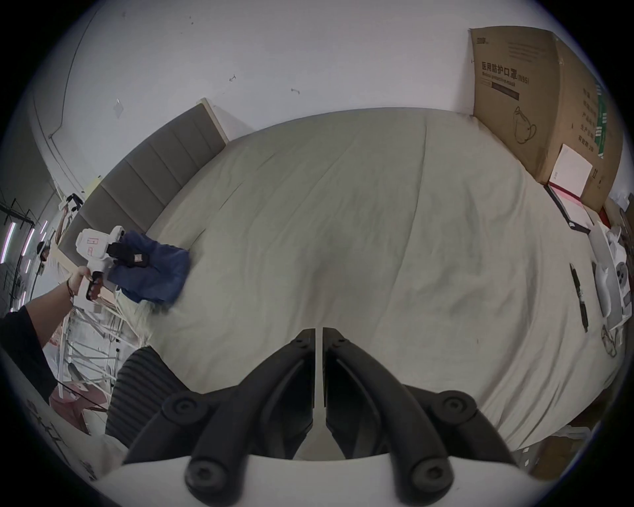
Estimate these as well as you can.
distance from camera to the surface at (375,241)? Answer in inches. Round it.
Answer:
Depth: 11 in.
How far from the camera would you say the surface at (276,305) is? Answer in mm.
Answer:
265 mm, roughly.
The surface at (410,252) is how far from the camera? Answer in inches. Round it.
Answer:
Roughly 10 in from the viewpoint.
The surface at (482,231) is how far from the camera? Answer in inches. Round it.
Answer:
Somewhere near 9 in.
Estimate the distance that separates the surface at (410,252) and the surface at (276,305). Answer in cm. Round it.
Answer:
Approximately 21 cm.
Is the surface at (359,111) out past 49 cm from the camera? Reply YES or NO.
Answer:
YES
